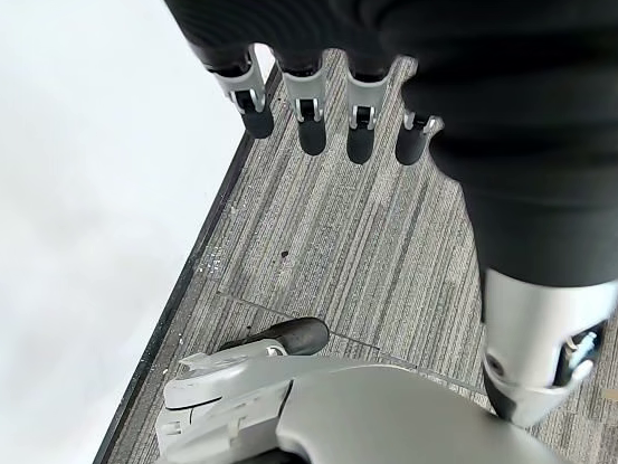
<question>camera to pixel <507, 285> distance pls
Use centimetres. Format: JSON</question>
<answer>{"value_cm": 6.8}</answer>
<question>Pixel <65, 243> is how far from the camera? Use centimetres. Format: JSON</question>
<answer>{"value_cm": 39.0}</answer>
<question>Which has more distance from the camera: pixel <0, 331> or pixel <271, 20>? Format: JSON</question>
<answer>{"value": "pixel <0, 331>"}</answer>
<question>Can you see whether pixel <244, 261> or pixel <352, 432> is farther from the camera? Format: JSON</question>
<answer>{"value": "pixel <244, 261>"}</answer>
<question>How far are pixel <507, 285> and pixel <0, 331> from each other? Use centimetres. Format: JSON</question>
<answer>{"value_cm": 45.2}</answer>
<question>How far is pixel <490, 368> from me, looking through this camera? Use centimetres. Format: JSON</question>
<answer>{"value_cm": 8.0}</answer>
